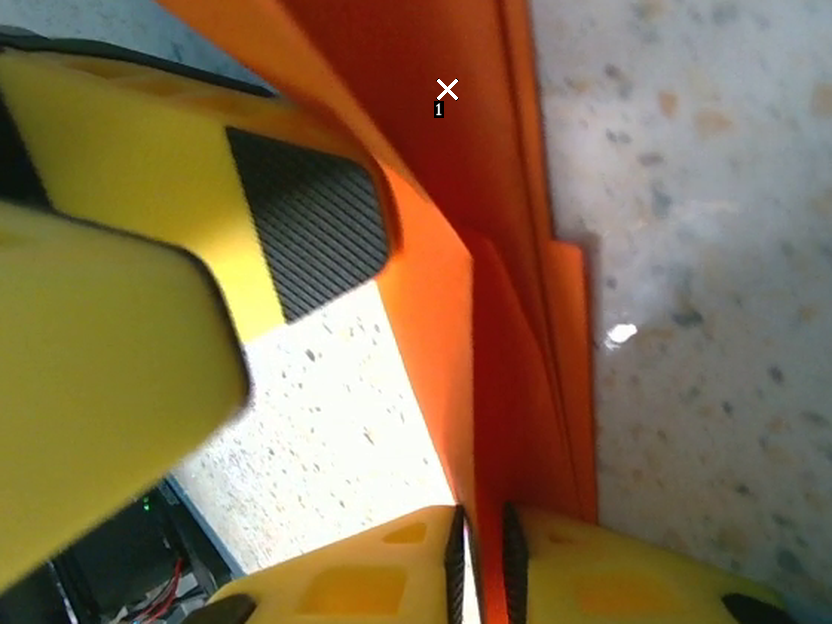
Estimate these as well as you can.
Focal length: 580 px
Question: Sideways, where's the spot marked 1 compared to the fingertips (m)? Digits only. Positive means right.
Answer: -0.005

